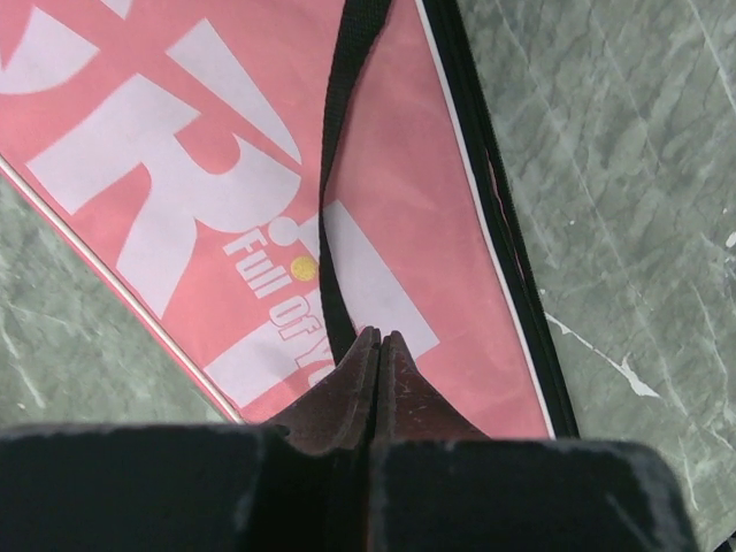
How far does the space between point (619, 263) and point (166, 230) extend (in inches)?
8.45

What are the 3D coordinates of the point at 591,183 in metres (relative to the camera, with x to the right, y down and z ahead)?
(0.106, -0.044, 0.227)

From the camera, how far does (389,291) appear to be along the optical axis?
23.3 cm

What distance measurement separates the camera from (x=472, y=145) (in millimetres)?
218

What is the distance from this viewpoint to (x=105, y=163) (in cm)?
22.2

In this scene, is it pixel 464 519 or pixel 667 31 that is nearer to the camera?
pixel 464 519

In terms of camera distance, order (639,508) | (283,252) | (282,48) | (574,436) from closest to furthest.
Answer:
(639,508) → (282,48) → (283,252) → (574,436)

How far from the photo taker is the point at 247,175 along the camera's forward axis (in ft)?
0.723

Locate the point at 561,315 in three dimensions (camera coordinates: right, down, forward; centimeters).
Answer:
(9.8, 2.0, 24.5)

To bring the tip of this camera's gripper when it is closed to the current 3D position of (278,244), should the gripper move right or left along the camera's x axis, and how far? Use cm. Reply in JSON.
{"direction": "left", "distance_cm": 4.5}

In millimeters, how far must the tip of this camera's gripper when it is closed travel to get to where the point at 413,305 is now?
86

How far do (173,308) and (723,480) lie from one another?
0.314 metres

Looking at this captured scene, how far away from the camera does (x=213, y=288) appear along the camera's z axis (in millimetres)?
234

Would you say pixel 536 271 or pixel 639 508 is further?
pixel 536 271

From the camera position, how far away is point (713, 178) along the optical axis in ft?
0.734

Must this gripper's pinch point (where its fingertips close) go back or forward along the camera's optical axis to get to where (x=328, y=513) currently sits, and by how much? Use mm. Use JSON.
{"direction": "back", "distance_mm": 95}

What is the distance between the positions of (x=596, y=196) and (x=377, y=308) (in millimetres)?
117

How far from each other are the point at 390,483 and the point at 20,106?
251mm

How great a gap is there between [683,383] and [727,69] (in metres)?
0.157

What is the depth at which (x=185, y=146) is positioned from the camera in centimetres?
21.8

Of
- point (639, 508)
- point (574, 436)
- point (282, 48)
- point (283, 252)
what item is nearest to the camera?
point (639, 508)

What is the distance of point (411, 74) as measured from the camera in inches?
8.23

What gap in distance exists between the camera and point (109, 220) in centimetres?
22.8

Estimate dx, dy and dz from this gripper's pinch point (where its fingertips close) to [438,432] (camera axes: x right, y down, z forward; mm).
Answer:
(5, 5, -74)

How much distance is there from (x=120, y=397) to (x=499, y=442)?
0.275 meters

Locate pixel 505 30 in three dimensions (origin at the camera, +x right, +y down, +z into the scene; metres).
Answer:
(0.060, -0.107, 0.212)

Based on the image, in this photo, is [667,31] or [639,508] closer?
[639,508]
